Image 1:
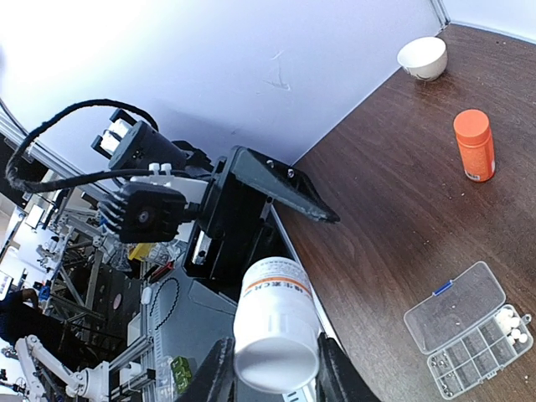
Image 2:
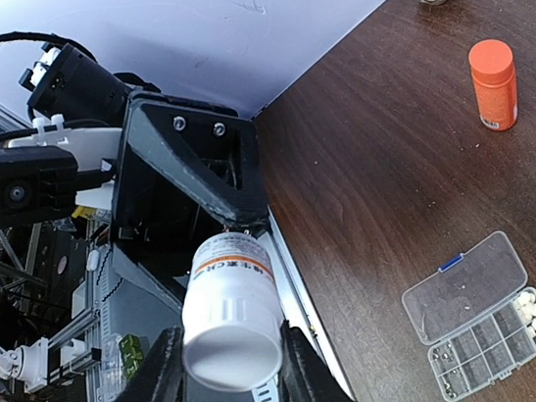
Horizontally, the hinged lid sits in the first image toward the right.
